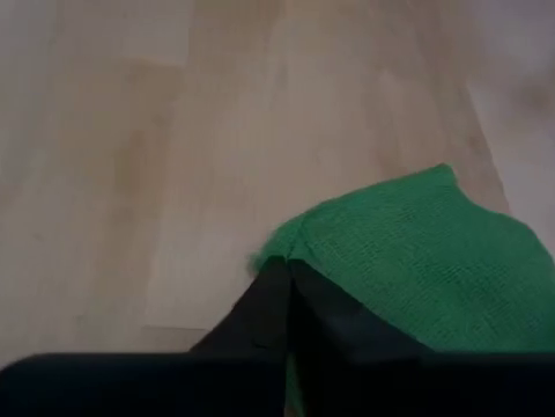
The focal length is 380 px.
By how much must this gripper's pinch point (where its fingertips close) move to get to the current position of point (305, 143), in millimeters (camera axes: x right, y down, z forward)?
(7, -43, 24)

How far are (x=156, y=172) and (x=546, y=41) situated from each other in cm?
21.4

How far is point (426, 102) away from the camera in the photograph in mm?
160

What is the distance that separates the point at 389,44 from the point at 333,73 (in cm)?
3.8

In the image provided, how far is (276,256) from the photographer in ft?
0.353

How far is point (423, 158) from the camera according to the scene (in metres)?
0.144

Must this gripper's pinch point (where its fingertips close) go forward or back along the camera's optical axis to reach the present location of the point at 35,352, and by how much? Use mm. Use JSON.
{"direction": "back", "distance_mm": 26}

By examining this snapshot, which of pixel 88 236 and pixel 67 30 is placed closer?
pixel 88 236

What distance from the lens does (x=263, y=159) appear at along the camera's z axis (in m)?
0.126

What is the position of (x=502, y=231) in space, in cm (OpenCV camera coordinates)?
(7.7, 0.8, 13.4)

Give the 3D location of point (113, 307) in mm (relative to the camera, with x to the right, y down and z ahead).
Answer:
(-42, 25, 93)

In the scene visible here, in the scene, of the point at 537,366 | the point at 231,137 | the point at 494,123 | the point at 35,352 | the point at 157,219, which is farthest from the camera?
the point at 494,123

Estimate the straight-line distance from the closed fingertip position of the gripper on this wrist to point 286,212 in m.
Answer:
0.021

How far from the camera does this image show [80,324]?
0.089 metres

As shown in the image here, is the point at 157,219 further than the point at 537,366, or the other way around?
the point at 157,219

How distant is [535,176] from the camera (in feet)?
0.504

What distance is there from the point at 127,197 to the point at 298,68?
8.6 centimetres

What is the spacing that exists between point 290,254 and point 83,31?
0.113 meters

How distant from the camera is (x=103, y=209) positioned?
105 mm

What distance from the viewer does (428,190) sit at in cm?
13.6

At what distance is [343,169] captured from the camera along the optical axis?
0.133 metres

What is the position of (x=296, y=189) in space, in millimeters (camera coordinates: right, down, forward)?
(6, -6, 124)

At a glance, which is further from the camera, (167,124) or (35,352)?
(167,124)

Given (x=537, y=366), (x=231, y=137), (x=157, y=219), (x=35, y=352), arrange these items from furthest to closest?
(x=231, y=137), (x=157, y=219), (x=35, y=352), (x=537, y=366)

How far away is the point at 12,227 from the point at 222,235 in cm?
5.7

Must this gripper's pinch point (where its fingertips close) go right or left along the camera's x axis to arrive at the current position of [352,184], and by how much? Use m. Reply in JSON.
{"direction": "right", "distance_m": 0.023}

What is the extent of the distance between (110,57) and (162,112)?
0.032 metres
